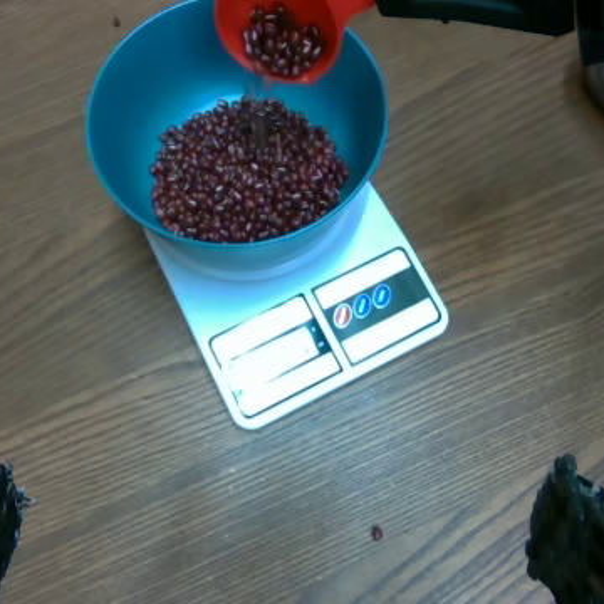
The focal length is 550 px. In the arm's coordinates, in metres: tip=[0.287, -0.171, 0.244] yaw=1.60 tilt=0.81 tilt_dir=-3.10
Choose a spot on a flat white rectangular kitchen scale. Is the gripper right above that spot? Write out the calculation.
Flat white rectangular kitchen scale: at (324, 328)
Where the gripper would land: (285, 503)
Offset right in the image ≈ 0.023 m
Offset up in the image ≈ 0.105 m
Image right, in the arm's axes = (cos(yaw), sin(yaw)) = (cos(1.60), sin(1.60)) = (-0.029, 1.000)
Image up, in the arm's axes = (-sin(yaw), cos(yaw)) = (-1.000, -0.029)
Move = offset right × image right + offset up × image up = 0.023 × (-0.029, 1.000) + 0.105 × (-1.000, -0.029) = (-0.106, 0.020) m
New position = tip + move = (0.287, -0.171) + (-0.106, 0.020) = (0.181, -0.151) m
Distance to move = √((-0.106)² + 0.020²) = 0.108 m
Lined up (within 0.02 m)? 0.108 ≥ 0.02, so no
